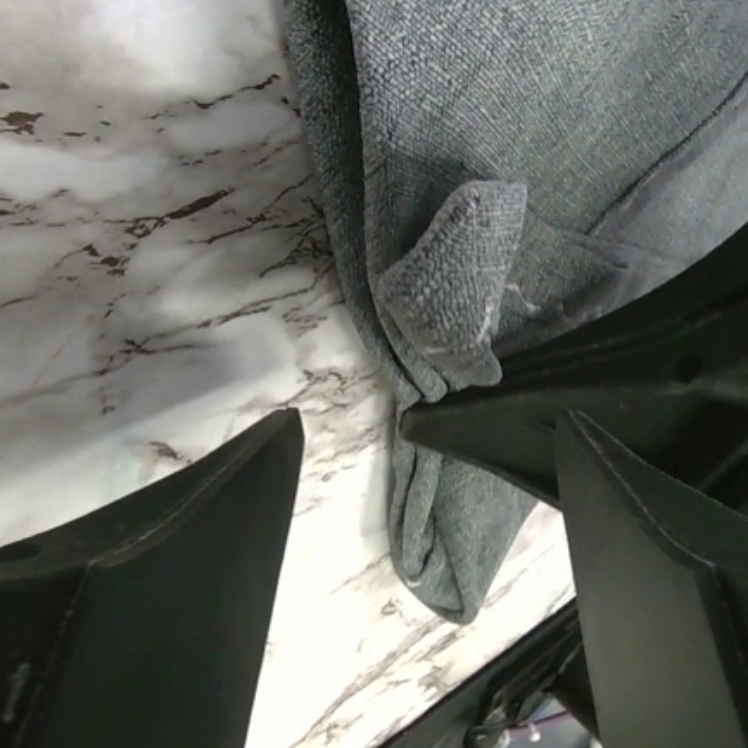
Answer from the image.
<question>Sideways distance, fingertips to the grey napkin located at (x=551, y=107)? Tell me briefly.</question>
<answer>Should be 2.9 centimetres right.</answer>
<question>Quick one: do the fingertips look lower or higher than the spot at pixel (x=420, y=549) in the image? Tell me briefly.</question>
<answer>The fingertips are higher in the image.</answer>
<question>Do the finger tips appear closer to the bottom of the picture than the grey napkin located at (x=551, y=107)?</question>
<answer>Yes.</answer>
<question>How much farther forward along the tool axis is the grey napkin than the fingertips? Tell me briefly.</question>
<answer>Approximately 6.1 centimetres.</answer>
